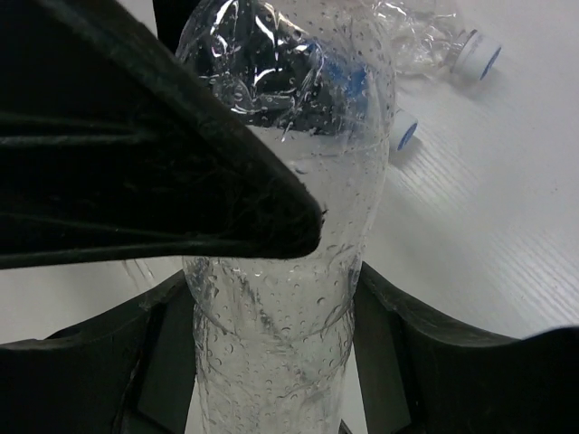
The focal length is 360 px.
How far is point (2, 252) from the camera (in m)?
0.066
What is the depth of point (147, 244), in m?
0.070
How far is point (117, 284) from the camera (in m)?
0.420
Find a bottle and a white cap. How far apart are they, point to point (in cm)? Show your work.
Bottle: pixel (431, 41), depth ~ 29.7 cm
White cap: pixel (477, 58), depth ~ 25.2 cm
Offset in the image plane ~ 3.8 cm
Depth offset = 29.7 - 25.2 = 4.5 cm
Straight-line distance = sqrt(offset in the image plane**2 + depth offset**2) = sqrt(3.8**2 + 4.5**2) = 5.9 cm
